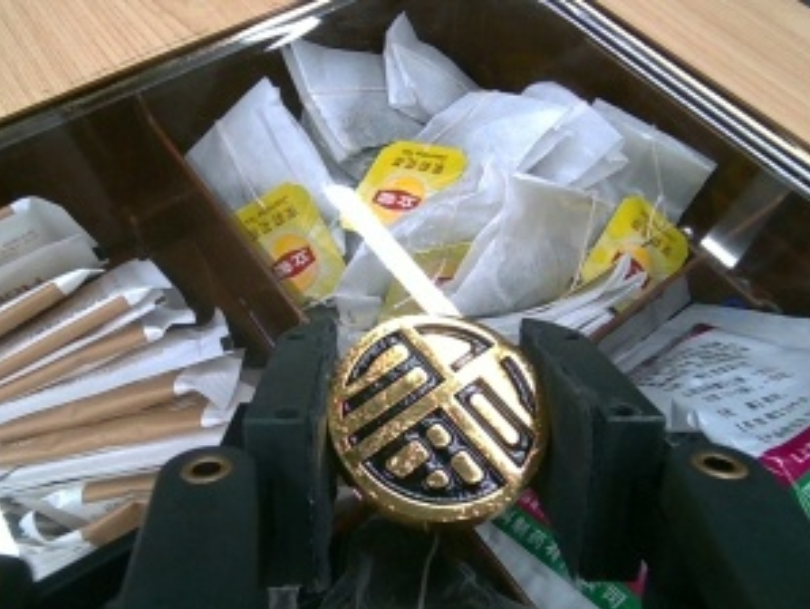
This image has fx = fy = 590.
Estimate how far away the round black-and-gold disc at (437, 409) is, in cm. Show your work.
Real span ~ 3.1 cm
Edge pixels: (437, 319), (437, 520)
Span in pixels = 520 - 319 = 201 px
Distance = focal length * real span / span in pixels = 590 * 3.1 / 201 = 9.1 cm
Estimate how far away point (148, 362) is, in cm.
13.7
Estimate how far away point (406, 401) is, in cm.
8.9
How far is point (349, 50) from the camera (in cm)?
18.6
